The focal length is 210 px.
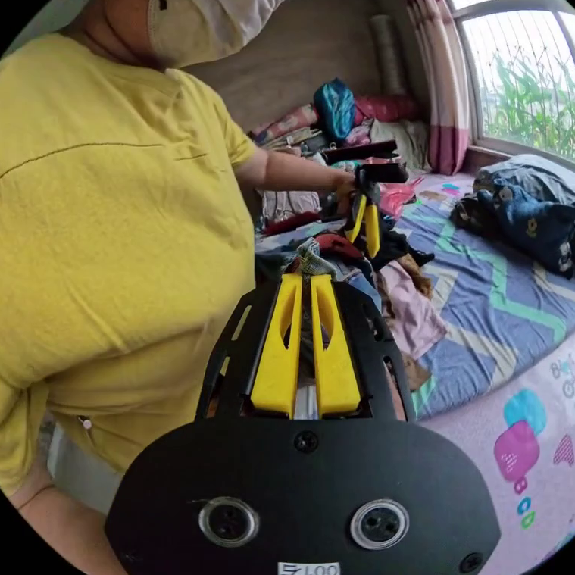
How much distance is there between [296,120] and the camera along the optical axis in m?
1.578

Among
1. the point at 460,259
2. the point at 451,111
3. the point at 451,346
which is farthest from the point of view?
the point at 451,111

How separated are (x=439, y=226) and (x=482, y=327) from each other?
593mm

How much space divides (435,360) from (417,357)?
51 millimetres

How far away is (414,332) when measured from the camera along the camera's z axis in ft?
1.659

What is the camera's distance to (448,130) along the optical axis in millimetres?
1166

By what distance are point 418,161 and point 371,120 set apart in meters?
0.596

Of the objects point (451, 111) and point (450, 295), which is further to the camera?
point (451, 111)

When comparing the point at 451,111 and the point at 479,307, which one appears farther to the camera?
the point at 451,111

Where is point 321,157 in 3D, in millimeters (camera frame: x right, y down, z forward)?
(214, -843, 1220)

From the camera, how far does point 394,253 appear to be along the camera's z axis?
0.575 meters

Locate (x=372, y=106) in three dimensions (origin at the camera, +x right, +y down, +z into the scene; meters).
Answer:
(0.787, -1.727, 1.472)

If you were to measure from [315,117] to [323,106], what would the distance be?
0.125 meters

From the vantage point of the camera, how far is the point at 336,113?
1.464m

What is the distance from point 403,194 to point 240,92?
2.115 metres

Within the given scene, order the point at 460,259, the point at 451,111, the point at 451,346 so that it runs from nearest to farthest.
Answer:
the point at 451,346, the point at 460,259, the point at 451,111

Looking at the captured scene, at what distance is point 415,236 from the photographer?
0.833 m

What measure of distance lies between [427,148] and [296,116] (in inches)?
50.81

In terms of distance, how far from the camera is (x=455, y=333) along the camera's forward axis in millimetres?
471

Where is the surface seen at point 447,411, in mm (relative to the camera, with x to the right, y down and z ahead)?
(383, 312, 378)

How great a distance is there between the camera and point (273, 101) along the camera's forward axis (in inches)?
68.63

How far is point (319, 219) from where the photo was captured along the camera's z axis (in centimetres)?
124.9

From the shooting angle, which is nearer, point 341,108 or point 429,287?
point 429,287
